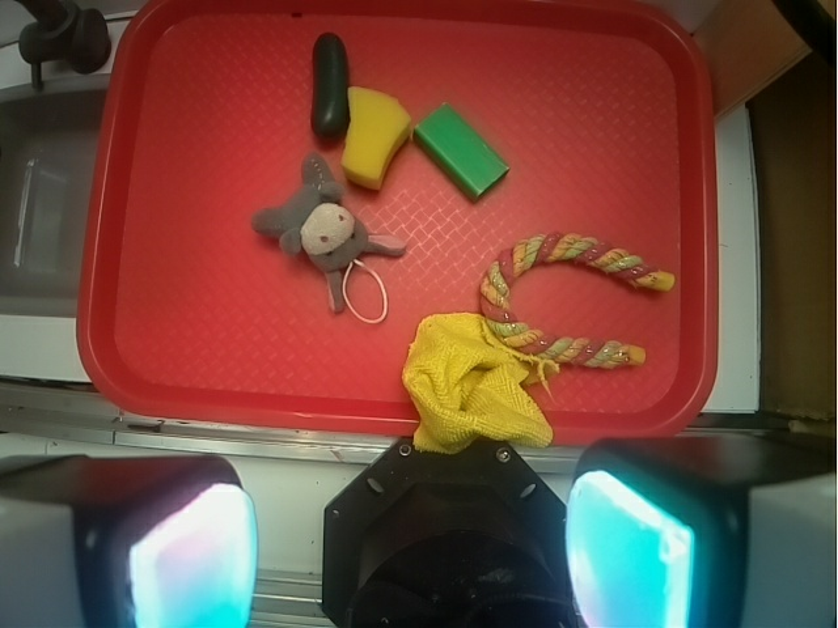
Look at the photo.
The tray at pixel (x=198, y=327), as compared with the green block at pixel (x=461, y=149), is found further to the left in the image.
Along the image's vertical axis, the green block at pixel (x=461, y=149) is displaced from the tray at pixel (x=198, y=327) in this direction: up.
